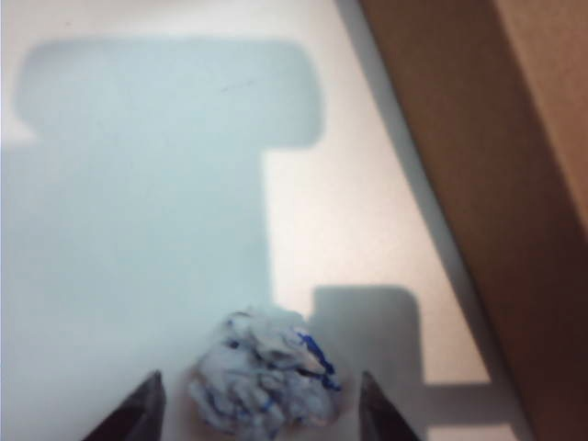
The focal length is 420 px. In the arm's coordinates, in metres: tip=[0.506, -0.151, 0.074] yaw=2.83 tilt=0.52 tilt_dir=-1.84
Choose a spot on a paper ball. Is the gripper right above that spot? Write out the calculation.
Paper ball: at (267, 372)
Spot straight below the gripper: (268, 361)
Error right in the picture ≈ 0.000 m
Error up in the picture ≈ -0.004 m
Picture right, in the arm's axes = (cos(yaw), sin(yaw)) = (cos(2.83), sin(2.83)) = (-0.952, 0.307)
Picture up, in the arm's axes = (-sin(yaw), cos(yaw)) = (-0.307, -0.952)
Move = error right * picture right + error up * picture up = 0.000 * (-0.952, 0.307) + (-0.004) * (-0.307, -0.952) = (0.001, 0.004) m
Target = tip + move = (0.506, -0.151) + (0.001, 0.004) = (0.507, -0.147) m
Distance to move = sqrt(0.001^2 + 0.004^2) = 0.004 m
Lined up (within 0.02 m)? 0.004 < 0.02, so yes
